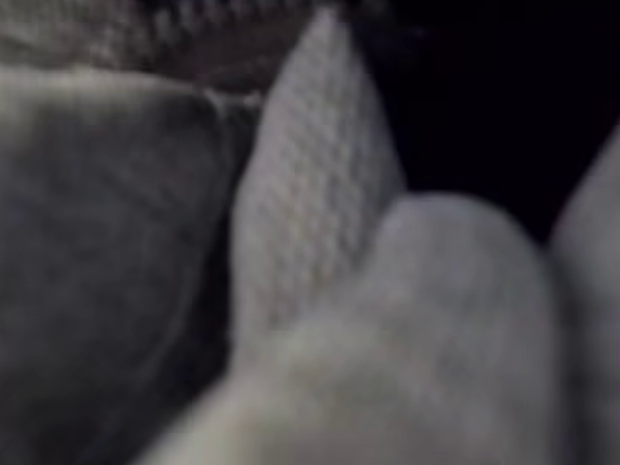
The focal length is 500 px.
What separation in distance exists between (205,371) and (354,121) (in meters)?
0.047

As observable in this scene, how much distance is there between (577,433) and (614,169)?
4.7 cm

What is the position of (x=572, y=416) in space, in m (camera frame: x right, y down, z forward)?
(0.032, 0.022, 0.061)

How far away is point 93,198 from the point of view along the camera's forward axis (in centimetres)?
7.7

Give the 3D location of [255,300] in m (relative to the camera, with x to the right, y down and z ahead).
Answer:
(-0.007, 0.009, 0.065)

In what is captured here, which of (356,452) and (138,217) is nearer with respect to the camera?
(356,452)

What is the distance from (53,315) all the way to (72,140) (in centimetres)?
2.7

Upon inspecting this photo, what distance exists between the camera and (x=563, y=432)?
0.192 feet

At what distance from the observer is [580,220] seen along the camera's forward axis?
0.075 metres

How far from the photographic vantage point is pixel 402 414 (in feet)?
0.165

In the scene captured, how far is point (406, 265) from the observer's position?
0.065 metres

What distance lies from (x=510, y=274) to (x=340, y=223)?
0.079ft

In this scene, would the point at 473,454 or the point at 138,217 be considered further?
the point at 138,217

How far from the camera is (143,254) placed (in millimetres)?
78

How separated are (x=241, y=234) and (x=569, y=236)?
0.162 ft

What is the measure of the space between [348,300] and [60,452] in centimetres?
4.2

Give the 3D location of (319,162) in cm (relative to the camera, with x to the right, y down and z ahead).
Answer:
(0.1, -1.0, 7.4)

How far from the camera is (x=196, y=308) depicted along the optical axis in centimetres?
8.1

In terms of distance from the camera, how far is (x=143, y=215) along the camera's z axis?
0.081 metres

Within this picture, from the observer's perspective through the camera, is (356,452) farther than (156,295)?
No

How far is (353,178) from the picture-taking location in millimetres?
73
